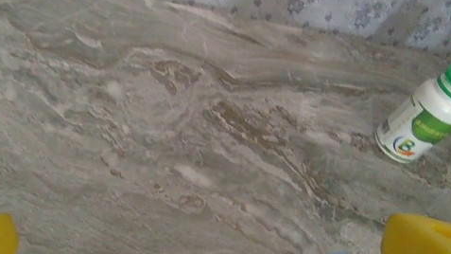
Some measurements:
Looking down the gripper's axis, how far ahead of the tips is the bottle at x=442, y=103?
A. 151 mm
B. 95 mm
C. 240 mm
C
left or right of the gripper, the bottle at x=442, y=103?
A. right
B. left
A
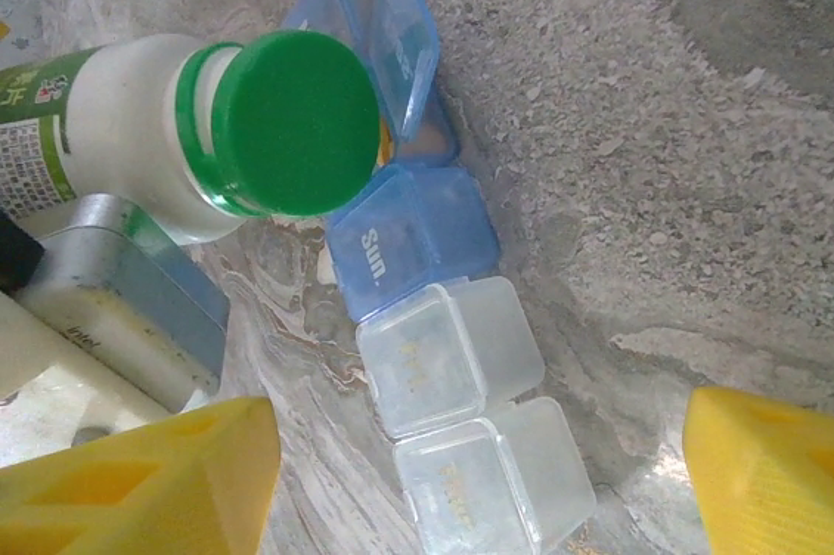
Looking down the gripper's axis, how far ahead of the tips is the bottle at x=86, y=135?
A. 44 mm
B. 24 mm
A
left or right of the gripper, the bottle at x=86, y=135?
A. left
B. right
A
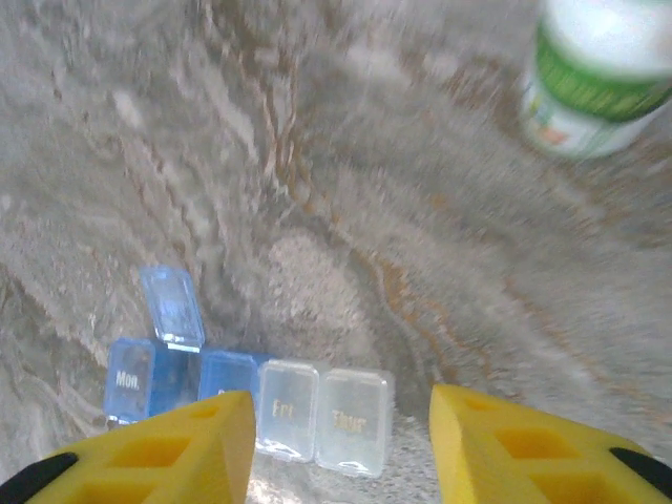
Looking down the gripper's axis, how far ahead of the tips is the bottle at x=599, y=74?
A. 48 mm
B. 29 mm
A
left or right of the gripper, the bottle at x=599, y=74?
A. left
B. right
B
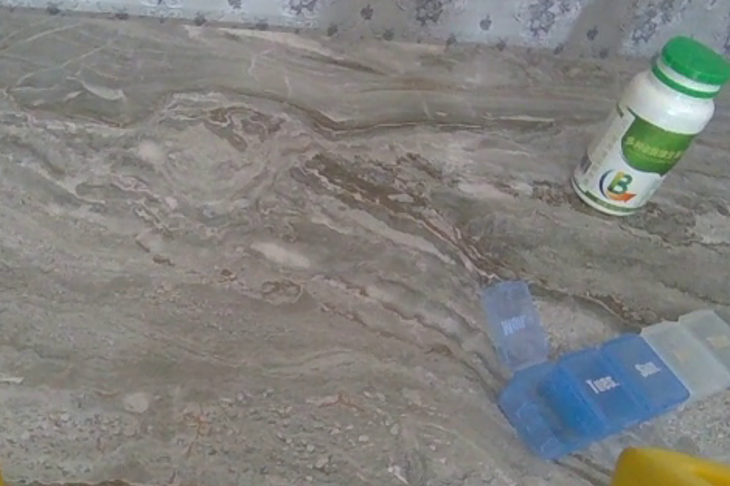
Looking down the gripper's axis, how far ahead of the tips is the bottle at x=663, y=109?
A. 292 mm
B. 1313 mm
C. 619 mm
A
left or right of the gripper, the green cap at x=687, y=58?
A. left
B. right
B
